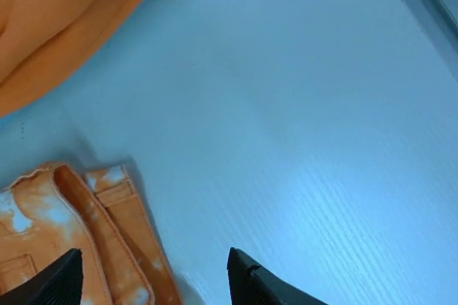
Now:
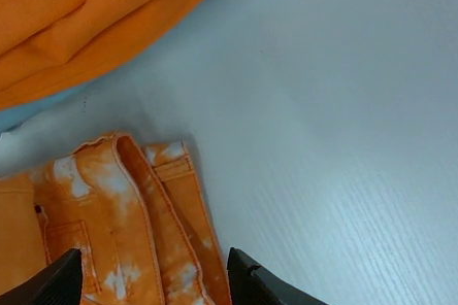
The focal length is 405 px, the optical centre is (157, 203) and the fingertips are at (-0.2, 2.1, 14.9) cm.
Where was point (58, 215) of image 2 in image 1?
[1, 252]
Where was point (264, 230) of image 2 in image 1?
[213, 245]
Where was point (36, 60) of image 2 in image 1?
out of view
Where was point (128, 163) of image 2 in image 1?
[68, 192]
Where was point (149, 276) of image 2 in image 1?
out of view
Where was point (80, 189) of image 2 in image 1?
[22, 223]
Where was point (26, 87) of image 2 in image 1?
out of view
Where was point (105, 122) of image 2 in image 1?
[40, 152]
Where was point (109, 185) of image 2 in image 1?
[51, 217]
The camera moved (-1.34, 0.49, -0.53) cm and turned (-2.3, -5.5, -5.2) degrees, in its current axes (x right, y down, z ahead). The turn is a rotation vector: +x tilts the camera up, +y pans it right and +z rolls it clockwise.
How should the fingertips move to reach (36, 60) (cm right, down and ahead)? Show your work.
Match in image 1: out of view, so can't triangulate
Estimated depth ≈ 27.6 cm
Right of the camera = (x - centre x) × depth / focal length = (36 - 157) × 27.6 / 405 = -8.2 cm
Down from the camera = (y - centre y) × depth / focal length = (60 - 203) × 27.6 / 405 = -9.7 cm
From the fingertips = (right, down, depth) - fingertips = (-8.2, -9.7, 27.6) - (-0.2, 2.1, 14.9) = (-8.0, -11.8, 12.7) cm
Would closing now pinch that exact spot? no
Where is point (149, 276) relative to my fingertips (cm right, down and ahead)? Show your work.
Match in image 1: out of view, so can't triangulate
Estimated depth ≈ 32.7 cm
Right of the camera = (x - centre x) × depth / focal length = (149 - 157) × 32.7 / 405 = -0.6 cm
Down from the camera = (y - centre y) × depth / focal length = (276 - 203) × 32.7 / 405 = 5.9 cm
From the fingertips = (right, down, depth) - fingertips = (-0.6, 5.9, 32.7) - (-0.2, 2.1, 14.9) = (-0.4, 3.8, 17.8) cm
Would closing now pinch that exact spot? no
